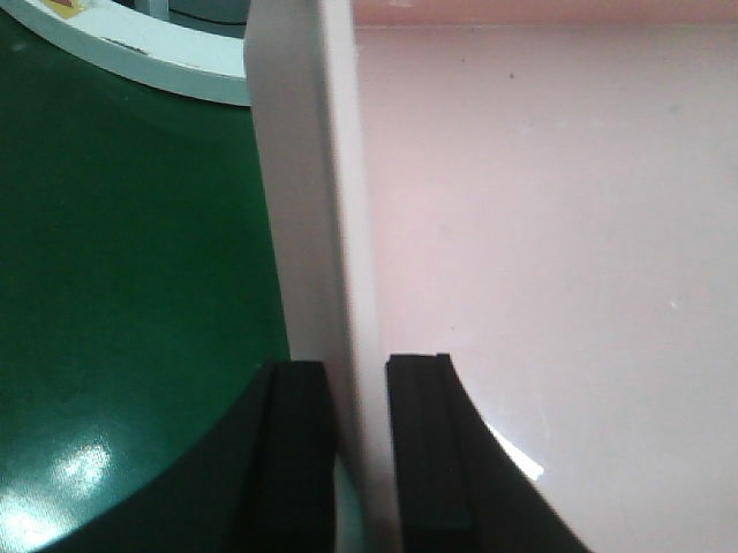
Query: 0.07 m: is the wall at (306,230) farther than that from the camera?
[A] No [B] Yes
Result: B
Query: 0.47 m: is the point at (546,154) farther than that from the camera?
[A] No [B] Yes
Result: A
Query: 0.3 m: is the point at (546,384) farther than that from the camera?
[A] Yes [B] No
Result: B
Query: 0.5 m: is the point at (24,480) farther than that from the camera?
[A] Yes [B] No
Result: B
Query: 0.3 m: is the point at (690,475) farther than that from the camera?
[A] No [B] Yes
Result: A
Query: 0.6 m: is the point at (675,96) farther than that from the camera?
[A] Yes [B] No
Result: B
